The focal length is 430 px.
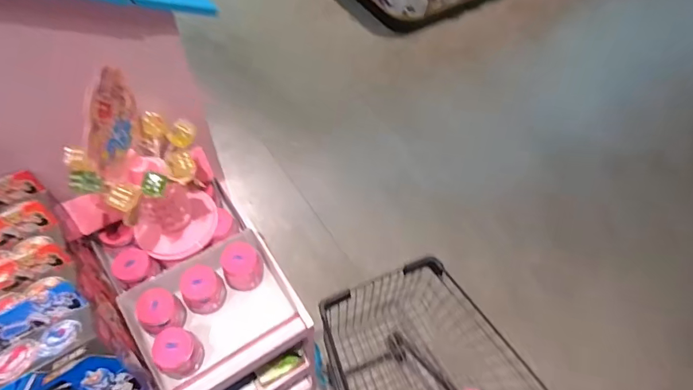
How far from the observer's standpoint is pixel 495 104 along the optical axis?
7.469 ft

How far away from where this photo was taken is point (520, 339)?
5.640 feet

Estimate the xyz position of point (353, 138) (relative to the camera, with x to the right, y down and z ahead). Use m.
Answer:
(0.036, -0.311, 2.366)

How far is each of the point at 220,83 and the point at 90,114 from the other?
192.4 cm

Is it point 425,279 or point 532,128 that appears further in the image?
point 532,128

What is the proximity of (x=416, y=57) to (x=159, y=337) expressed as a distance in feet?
7.35

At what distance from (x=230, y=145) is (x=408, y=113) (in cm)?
97.2

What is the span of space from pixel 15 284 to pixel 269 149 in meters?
1.81

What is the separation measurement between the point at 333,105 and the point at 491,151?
900mm

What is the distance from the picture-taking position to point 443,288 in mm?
1055

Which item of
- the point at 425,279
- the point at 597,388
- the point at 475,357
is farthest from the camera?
the point at 597,388

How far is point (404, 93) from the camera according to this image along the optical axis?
7.909 ft

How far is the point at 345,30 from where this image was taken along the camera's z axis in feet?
8.85

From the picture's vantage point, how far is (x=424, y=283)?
117.2 centimetres

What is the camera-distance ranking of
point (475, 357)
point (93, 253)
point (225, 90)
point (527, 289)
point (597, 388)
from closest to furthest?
point (93, 253)
point (475, 357)
point (597, 388)
point (527, 289)
point (225, 90)

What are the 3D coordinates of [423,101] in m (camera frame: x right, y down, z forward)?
(0.421, -0.516, 2.365)

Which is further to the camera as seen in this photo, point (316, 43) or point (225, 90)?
point (316, 43)

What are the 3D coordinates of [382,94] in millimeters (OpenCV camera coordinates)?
(205, -564, 2422)

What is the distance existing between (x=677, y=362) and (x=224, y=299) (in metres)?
1.84

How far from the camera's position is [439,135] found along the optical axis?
226.4cm

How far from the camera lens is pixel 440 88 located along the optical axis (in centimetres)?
238.2

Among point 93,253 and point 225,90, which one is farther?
point 225,90

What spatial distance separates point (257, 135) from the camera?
234.0 cm
